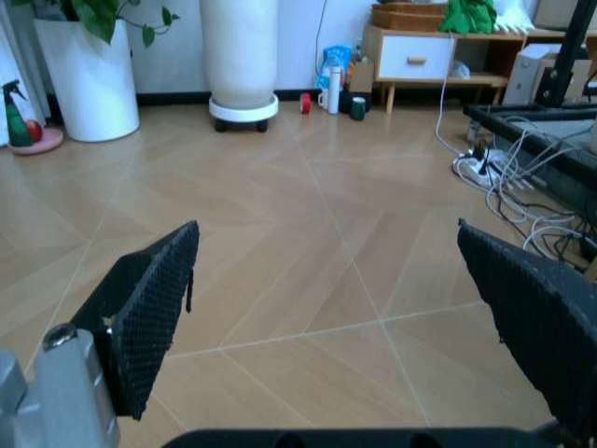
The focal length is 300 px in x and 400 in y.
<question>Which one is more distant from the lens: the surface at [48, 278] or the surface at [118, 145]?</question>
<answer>the surface at [118, 145]</answer>
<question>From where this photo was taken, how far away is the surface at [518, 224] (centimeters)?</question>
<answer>111.8 cm</answer>
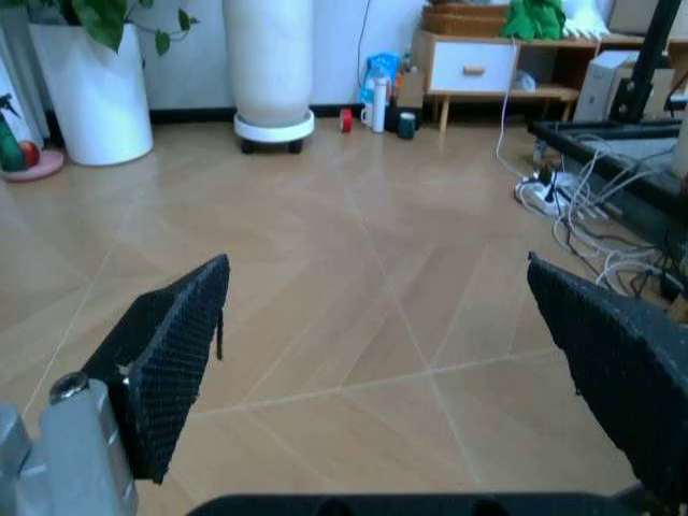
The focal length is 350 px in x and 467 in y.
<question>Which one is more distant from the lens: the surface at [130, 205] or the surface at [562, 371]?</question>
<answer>the surface at [130, 205]</answer>
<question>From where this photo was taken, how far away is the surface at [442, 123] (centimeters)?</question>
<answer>200.9 cm</answer>
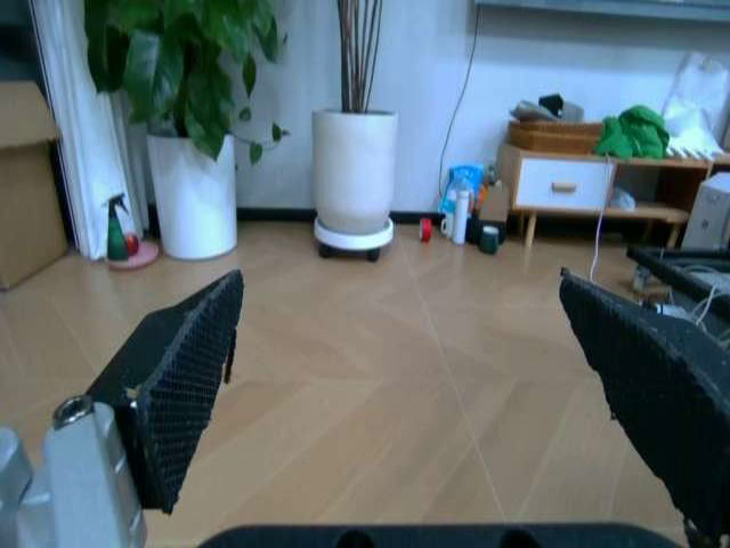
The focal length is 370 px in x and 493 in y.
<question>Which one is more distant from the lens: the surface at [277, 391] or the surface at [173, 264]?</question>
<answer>the surface at [173, 264]</answer>
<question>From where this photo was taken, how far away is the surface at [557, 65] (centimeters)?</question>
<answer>202.0 cm</answer>
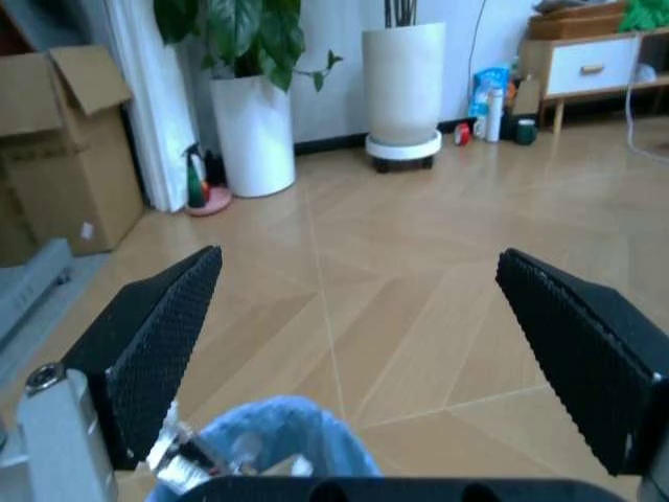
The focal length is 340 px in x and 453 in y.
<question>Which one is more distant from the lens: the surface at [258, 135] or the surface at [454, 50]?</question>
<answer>the surface at [454, 50]</answer>
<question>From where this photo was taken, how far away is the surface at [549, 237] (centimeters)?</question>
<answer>112.3 cm</answer>
